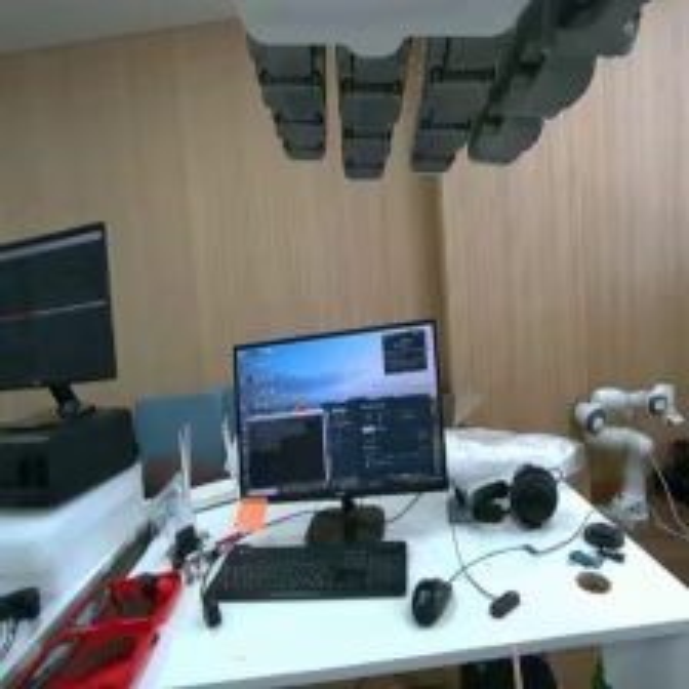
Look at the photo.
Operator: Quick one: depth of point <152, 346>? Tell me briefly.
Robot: 283.7cm.
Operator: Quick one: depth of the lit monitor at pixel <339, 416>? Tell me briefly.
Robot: 108.6cm.
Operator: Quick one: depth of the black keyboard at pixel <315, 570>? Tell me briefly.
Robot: 93.5cm.
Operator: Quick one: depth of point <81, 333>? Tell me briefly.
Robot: 115.3cm.
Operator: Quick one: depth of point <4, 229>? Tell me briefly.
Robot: 282.7cm.
